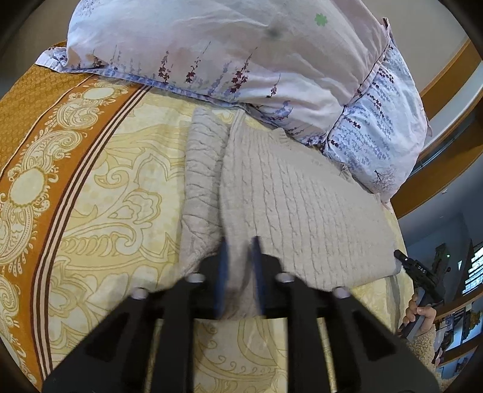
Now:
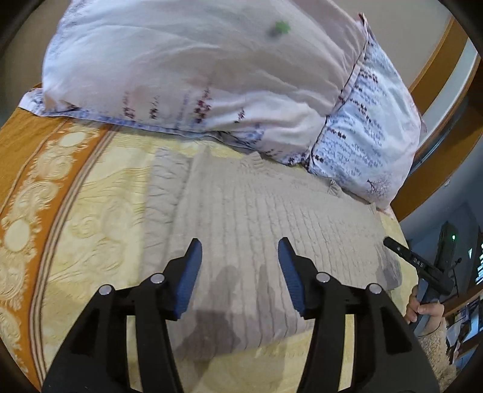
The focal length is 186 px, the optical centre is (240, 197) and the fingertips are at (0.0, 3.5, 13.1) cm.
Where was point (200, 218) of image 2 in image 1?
[243, 175]
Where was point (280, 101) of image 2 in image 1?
[308, 85]
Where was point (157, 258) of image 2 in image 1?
[201, 209]
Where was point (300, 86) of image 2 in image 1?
[327, 74]
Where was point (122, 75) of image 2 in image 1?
[165, 35]
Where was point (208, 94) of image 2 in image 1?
[247, 66]
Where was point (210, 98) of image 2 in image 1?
[248, 70]
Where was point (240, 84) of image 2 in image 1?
[276, 62]
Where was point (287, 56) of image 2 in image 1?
[321, 45]
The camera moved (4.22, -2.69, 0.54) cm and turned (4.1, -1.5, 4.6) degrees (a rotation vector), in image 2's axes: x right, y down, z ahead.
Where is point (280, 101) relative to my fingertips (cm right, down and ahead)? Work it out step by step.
Match in image 1: (308, 85)
Lens distortion: too large to triangulate
Estimated depth ≈ 25.1 cm
Right of the camera ≈ 6.0 cm
Down from the camera ≈ -14.5 cm
From the fingertips = (right, down, depth) - fingertips = (6.0, -14.5, 25.1) - (0.0, 3.5, 13.1) = (6.0, -18.0, 12.0) cm
Between the fingers? no
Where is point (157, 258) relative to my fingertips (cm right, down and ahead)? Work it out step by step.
Match in image 1: (201, 209)
Lens distortion: too large to triangulate
Estimated depth ≈ 13.5 cm
Right of the camera ≈ -6.8 cm
Down from the camera ≈ 4.9 cm
From the fingertips = (right, down, depth) - fingertips = (-6.8, 4.9, 13.5) - (0.0, 3.5, 13.1) = (-6.8, 1.4, 0.4) cm
Between the fingers? no
